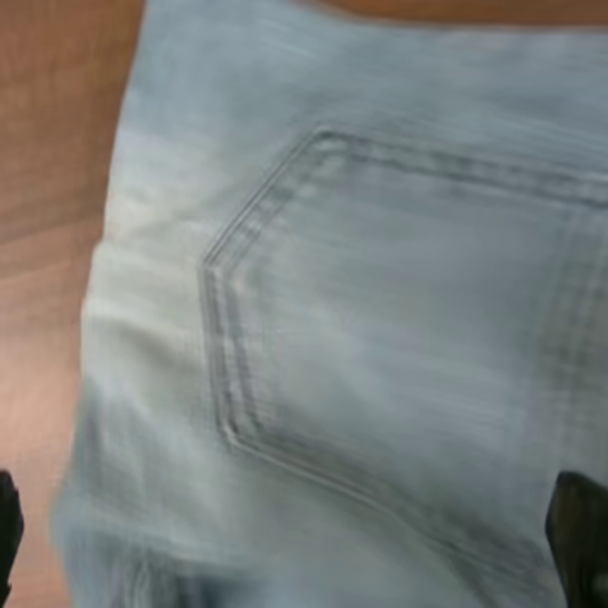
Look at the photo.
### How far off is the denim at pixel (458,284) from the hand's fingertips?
12.3 centimeters

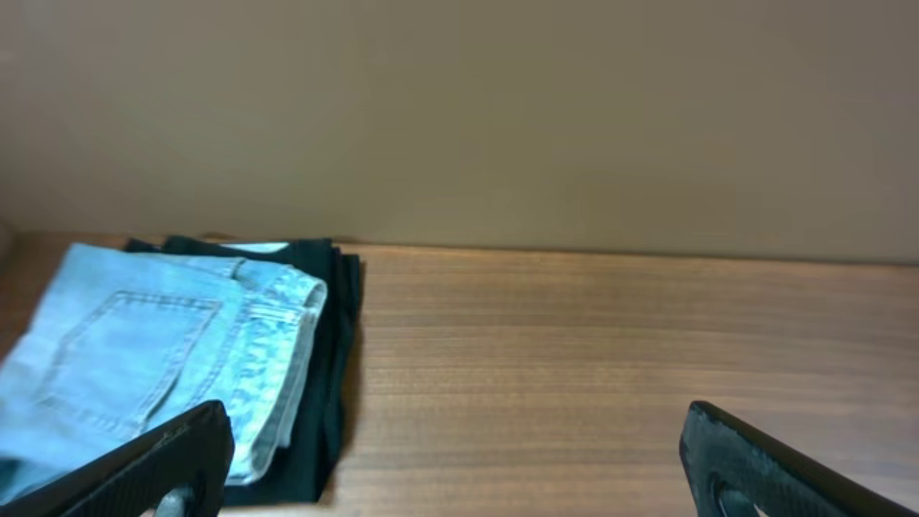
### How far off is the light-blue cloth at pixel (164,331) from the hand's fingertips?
43.3 centimeters

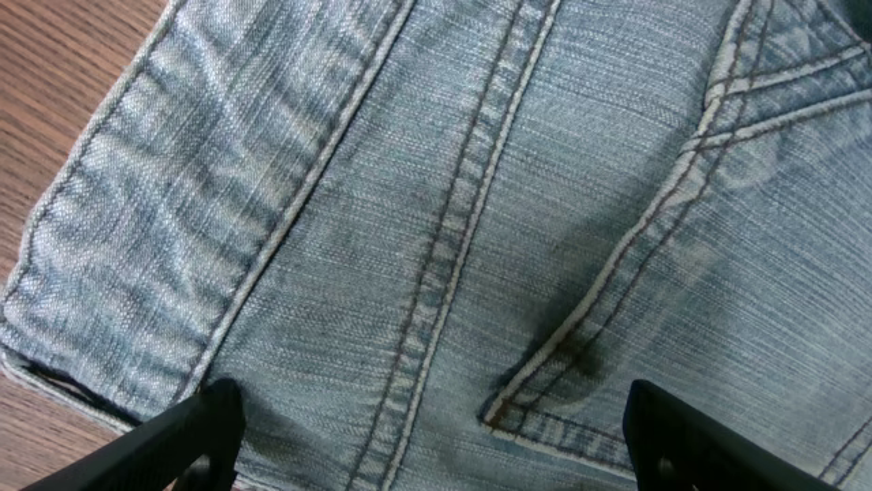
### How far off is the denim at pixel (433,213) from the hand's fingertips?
5.1 centimeters

